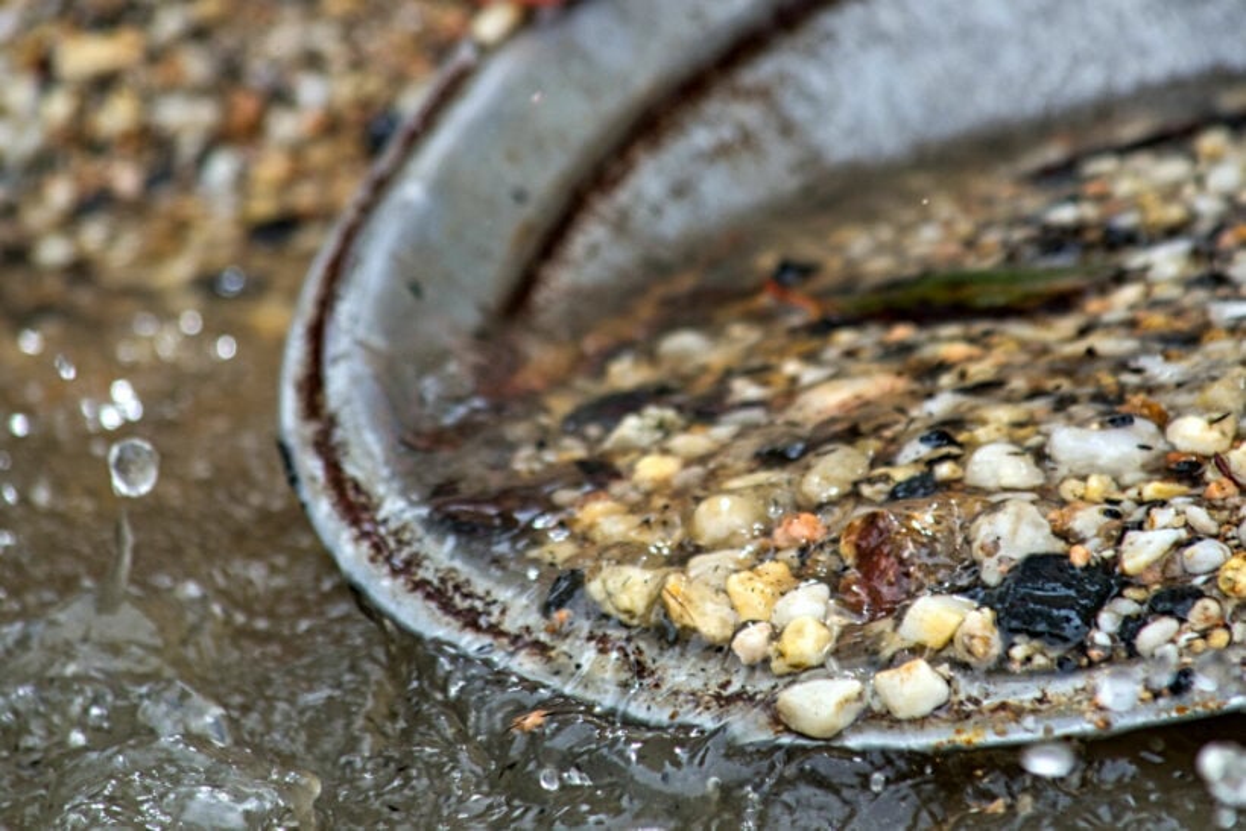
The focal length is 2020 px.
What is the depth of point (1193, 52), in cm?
31.4
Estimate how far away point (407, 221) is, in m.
0.29
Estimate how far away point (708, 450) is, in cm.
26.0
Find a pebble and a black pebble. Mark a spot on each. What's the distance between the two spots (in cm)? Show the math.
Pebble: at (1108, 450), depth ≈ 23.5 cm
Black pebble: at (1050, 599), depth ≈ 22.3 cm
Gap across the image ≈ 1.9 cm
Depth gap = 23.5 − 22.3 = 1.2 cm
Straight-line distance = √(gap across the image² + depth gap²) = √(1.9² + 1.2²) = 2.2 cm
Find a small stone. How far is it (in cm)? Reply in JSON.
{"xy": [842, 397], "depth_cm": 26.1}
